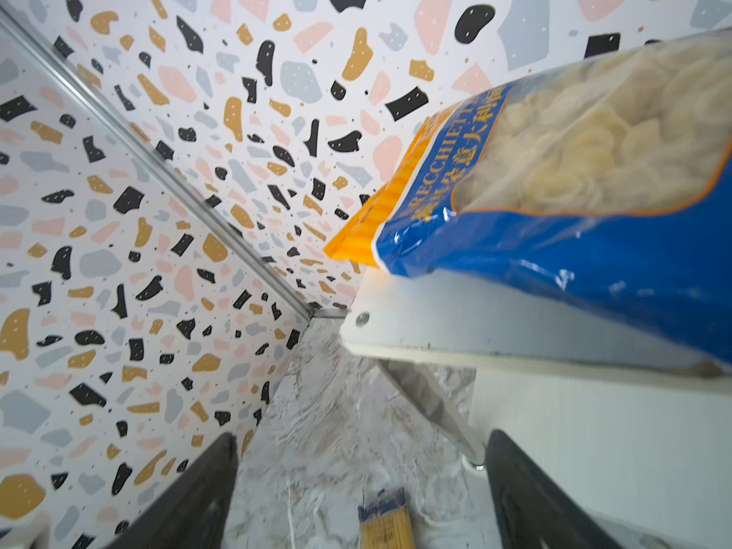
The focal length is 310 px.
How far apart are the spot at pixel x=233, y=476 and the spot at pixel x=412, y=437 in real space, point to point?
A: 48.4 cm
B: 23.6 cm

A

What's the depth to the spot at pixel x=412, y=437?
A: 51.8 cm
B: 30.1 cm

A

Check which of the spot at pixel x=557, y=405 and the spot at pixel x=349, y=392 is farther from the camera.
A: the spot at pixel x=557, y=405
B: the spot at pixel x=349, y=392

B

